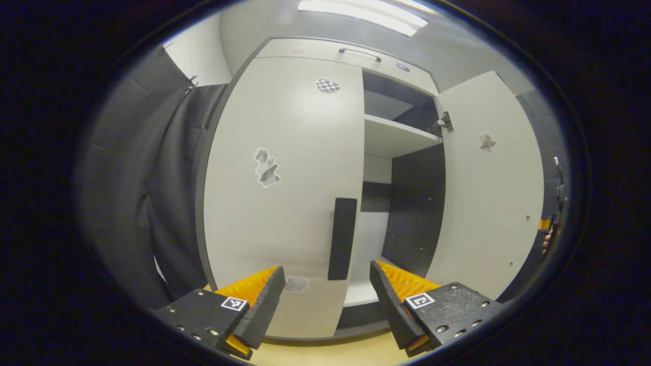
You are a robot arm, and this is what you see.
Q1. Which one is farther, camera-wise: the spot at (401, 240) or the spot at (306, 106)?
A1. The spot at (401, 240).

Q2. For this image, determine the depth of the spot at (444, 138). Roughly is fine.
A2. Approx. 305 mm.

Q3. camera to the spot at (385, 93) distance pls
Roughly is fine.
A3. Approx. 378 mm.

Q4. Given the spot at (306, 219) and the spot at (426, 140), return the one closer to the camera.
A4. The spot at (306, 219).

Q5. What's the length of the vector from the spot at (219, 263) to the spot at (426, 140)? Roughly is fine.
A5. Approx. 542 mm.

